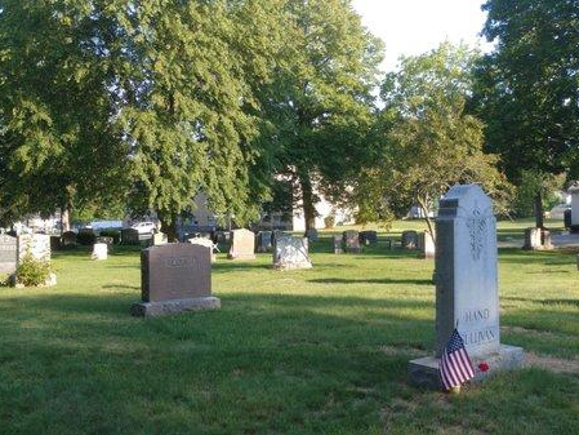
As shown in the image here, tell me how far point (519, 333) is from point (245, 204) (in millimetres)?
21213

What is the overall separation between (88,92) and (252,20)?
23.6ft

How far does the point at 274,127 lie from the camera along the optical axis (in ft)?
98.0

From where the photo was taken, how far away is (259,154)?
28.4m

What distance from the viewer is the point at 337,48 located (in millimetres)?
40175

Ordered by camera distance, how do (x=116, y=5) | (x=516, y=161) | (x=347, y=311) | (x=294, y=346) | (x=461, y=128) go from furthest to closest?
(x=516, y=161) → (x=116, y=5) → (x=461, y=128) → (x=347, y=311) → (x=294, y=346)

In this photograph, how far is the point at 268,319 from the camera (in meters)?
10.4

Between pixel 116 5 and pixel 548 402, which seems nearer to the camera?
pixel 548 402

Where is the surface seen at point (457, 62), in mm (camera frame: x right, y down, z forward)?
(11881, -10972, 48978)

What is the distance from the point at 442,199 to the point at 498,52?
2494 cm

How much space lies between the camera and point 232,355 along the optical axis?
7717 millimetres

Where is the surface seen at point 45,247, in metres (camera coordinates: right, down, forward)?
(-7.49, 0.91, 21.02)

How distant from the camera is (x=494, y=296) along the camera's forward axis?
22.9 feet

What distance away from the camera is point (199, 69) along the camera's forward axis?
25.2m

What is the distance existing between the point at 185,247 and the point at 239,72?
17.4 metres

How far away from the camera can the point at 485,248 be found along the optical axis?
691 centimetres

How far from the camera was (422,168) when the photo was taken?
56.2 ft

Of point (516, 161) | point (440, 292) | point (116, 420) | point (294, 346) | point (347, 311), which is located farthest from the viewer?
point (516, 161)

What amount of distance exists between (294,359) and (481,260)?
7.37ft

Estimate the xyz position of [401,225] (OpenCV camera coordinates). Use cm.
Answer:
(1155, 80, 7107)

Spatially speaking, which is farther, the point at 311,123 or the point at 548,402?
the point at 311,123

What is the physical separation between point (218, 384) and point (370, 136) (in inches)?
1300
